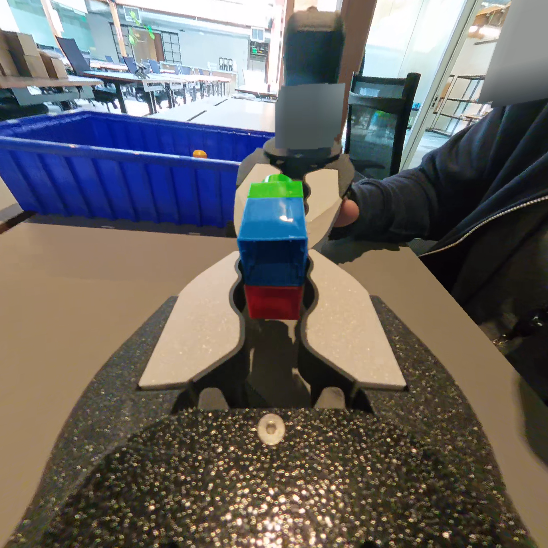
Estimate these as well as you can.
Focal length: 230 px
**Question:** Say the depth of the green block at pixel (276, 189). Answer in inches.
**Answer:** 5.0

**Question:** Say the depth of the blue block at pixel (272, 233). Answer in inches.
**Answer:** 4.0

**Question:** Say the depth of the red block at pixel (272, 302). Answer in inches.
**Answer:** 5.0

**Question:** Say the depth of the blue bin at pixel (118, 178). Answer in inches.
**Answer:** 12.1

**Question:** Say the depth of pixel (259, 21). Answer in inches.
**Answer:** 191.8

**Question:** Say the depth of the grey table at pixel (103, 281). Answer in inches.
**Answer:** 9.9

